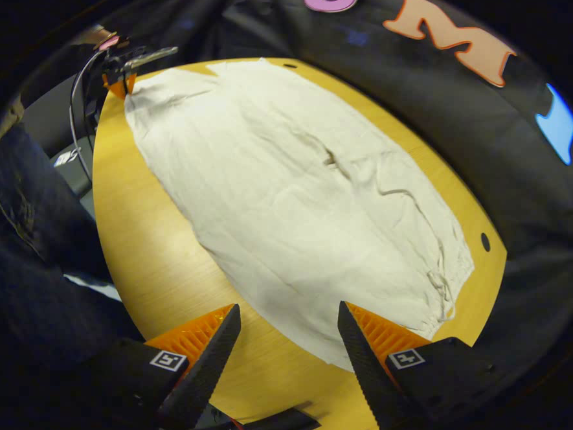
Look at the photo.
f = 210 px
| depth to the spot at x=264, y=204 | 23 cm |
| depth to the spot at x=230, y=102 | 34 cm |
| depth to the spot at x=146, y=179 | 23 cm |
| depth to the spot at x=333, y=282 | 19 cm |
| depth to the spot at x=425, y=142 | 42 cm |
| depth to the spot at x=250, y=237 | 20 cm |
